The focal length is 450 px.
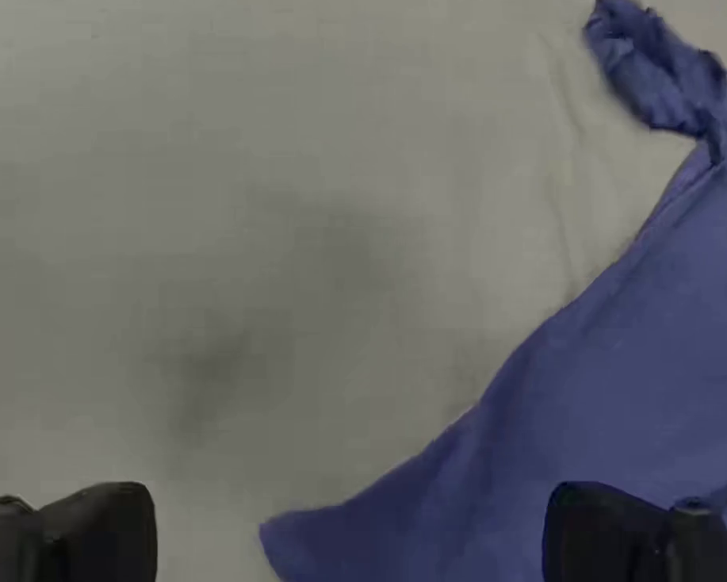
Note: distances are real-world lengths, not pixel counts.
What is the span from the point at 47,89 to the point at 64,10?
0.131 m

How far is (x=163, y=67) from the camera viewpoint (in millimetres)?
252

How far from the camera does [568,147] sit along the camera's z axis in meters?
0.255

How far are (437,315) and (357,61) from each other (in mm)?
182

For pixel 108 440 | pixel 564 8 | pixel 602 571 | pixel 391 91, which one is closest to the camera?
pixel 602 571

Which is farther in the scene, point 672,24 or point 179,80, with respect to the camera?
point 672,24

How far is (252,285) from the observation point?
18.7cm

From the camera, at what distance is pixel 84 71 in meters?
0.246

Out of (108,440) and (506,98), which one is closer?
(108,440)

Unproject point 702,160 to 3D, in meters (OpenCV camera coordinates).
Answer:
(0.266, -0.099, 0.281)

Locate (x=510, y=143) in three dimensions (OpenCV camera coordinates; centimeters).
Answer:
(8.7, -8.6, 24.8)

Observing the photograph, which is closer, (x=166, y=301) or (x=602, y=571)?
(x=602, y=571)

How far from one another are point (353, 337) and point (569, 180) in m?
0.160

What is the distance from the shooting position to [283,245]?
198 millimetres

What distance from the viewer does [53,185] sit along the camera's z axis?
20.0cm

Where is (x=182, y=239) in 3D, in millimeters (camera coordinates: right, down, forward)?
(-82, -23, 193)

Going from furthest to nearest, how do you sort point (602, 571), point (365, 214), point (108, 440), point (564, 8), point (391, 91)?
point (564, 8)
point (391, 91)
point (365, 214)
point (108, 440)
point (602, 571)

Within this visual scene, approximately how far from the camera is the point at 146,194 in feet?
0.666

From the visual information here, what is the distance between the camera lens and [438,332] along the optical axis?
18.7 centimetres

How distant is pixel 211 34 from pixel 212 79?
58 millimetres

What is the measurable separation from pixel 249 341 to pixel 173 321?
34 millimetres

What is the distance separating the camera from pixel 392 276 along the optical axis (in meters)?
0.197

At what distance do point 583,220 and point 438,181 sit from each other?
84mm
